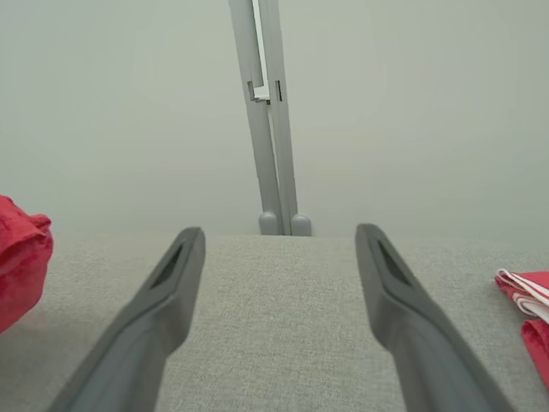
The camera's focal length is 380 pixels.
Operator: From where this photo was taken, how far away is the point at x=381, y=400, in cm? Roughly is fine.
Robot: approx. 24 centimeters
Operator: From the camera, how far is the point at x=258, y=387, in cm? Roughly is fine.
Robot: approx. 26 centimeters
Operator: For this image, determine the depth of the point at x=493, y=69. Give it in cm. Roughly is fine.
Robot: approx. 57 centimeters
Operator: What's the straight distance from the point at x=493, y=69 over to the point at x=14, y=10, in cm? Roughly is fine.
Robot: approx. 86 centimeters
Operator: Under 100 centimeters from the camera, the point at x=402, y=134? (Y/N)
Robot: Y
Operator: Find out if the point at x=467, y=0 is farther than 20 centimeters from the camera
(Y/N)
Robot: Y
